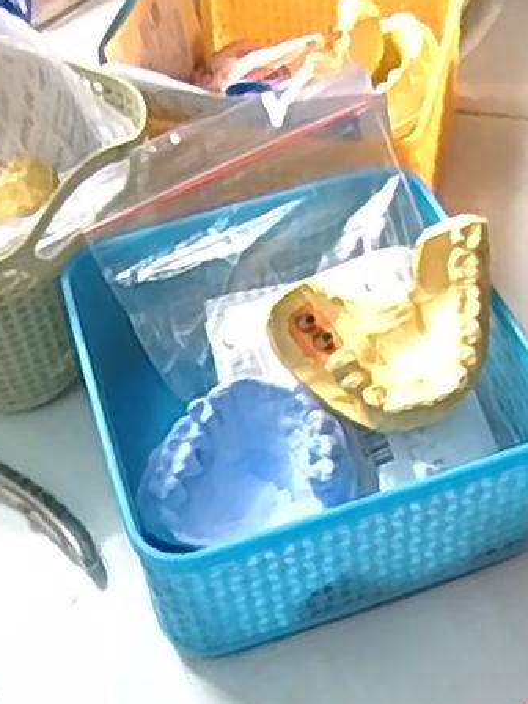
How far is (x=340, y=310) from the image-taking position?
335mm

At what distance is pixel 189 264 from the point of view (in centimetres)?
36.1

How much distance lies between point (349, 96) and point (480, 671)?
0.19 m

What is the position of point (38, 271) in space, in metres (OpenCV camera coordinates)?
(-0.074, -0.027, 0.347)

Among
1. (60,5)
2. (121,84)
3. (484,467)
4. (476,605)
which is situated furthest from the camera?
(60,5)

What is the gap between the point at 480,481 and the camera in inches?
11.92

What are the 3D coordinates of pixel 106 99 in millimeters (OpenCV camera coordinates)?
(-59, -94, 391)

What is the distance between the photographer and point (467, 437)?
339 mm

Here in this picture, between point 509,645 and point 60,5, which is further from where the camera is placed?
point 60,5

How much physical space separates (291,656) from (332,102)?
185 millimetres

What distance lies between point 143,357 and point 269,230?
0.200 feet

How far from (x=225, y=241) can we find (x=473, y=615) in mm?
146

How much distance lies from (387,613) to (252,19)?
29.7cm

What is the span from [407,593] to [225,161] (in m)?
0.15

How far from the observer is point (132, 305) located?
1.182ft

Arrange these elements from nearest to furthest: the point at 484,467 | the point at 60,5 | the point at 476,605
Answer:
the point at 484,467 < the point at 476,605 < the point at 60,5

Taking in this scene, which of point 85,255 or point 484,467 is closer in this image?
point 484,467

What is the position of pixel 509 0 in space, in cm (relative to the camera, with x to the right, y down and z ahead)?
(12.9, -18.4, 54.8)

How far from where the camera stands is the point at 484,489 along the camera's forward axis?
30.3cm

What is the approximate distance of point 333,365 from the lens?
1.044ft

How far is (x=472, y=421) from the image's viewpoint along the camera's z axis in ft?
1.12

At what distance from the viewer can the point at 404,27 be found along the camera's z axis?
1.487 feet

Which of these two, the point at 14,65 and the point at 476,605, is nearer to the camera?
the point at 476,605
